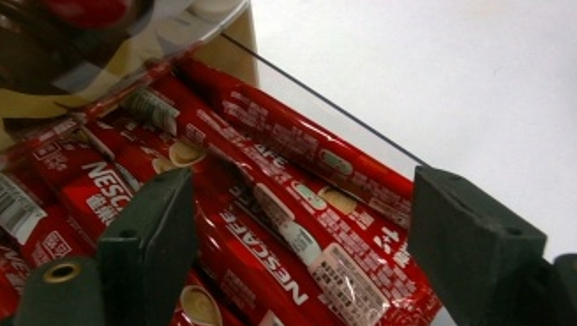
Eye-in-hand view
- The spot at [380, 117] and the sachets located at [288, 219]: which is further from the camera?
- the spot at [380, 117]
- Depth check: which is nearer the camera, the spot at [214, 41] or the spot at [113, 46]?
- the spot at [113, 46]
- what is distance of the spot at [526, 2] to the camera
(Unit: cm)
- 33.4 centimeters
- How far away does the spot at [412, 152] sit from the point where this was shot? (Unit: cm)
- 22.3 centimeters
